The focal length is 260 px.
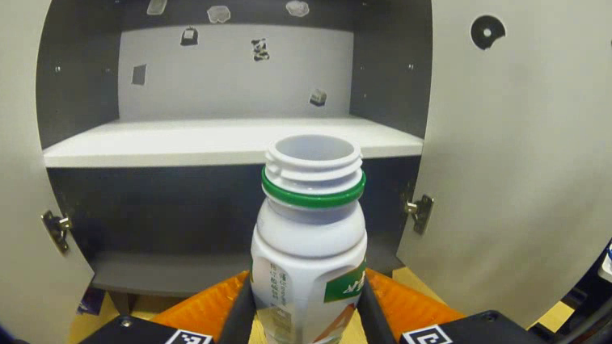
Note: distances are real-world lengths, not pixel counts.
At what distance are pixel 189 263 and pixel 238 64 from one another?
40.8 centimetres

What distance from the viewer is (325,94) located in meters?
0.53

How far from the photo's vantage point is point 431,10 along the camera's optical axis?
242 mm

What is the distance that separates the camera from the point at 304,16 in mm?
434

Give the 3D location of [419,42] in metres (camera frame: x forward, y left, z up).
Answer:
(0.287, -0.158, 0.199)

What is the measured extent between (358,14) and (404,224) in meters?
0.47

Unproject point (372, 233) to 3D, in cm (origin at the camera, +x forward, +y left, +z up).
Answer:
(40.5, -10.8, -11.7)

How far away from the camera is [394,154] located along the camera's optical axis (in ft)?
0.95

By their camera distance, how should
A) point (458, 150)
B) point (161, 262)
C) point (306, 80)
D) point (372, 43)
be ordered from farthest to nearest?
point (306, 80) → point (372, 43) → point (161, 262) → point (458, 150)

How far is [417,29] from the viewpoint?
0.933 feet

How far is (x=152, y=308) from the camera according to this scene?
0.32 m

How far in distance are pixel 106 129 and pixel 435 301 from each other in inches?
17.73

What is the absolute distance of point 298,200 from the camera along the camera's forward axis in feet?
0.28

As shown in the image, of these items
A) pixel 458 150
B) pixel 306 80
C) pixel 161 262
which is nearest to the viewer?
pixel 458 150

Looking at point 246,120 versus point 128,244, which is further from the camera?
point 246,120

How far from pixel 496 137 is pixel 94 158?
0.39m

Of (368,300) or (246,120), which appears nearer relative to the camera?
(368,300)

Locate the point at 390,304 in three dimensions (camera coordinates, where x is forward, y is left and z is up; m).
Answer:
(0.101, -0.038, -0.071)

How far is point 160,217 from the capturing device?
40.2 cm

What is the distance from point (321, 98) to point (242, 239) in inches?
14.01

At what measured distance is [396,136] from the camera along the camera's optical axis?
0.34m

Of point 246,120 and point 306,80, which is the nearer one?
point 246,120

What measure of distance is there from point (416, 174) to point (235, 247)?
0.926ft
